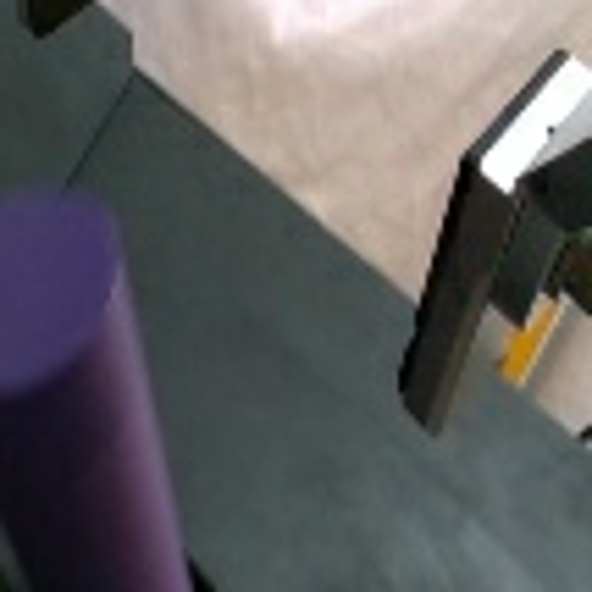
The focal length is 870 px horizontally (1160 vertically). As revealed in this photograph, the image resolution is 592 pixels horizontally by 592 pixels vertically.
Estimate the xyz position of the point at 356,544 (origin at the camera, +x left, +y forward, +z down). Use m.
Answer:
(-0.028, 0.422, 0.090)

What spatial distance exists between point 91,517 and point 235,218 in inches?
16.51

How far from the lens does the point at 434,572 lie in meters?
0.42

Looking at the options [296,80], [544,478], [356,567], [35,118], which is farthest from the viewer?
[296,80]

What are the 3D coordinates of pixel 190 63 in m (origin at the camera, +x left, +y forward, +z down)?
(0.089, 0.726, -0.146)

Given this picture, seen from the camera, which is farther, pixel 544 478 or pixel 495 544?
pixel 544 478

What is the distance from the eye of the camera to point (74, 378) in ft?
0.41

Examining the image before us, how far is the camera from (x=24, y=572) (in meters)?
0.15

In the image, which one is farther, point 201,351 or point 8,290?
point 201,351

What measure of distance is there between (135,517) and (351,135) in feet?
1.72

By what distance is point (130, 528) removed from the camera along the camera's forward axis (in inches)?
5.89

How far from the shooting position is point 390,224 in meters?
0.64

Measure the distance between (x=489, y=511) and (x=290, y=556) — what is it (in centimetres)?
10.3

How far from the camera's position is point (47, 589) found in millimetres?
151

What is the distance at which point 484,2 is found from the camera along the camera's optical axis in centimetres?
63.2

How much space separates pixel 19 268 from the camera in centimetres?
13.2

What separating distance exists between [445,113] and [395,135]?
0.119 feet

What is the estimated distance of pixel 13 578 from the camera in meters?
0.17

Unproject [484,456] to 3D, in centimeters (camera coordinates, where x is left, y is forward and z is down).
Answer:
(-9.6, 46.5, 6.3)

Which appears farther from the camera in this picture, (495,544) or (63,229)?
(495,544)

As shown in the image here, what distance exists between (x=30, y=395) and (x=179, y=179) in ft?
1.50

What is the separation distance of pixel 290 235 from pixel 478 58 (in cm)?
17.7

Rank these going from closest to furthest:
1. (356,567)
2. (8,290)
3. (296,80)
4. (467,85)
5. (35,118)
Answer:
(8,290)
(356,567)
(35,118)
(467,85)
(296,80)
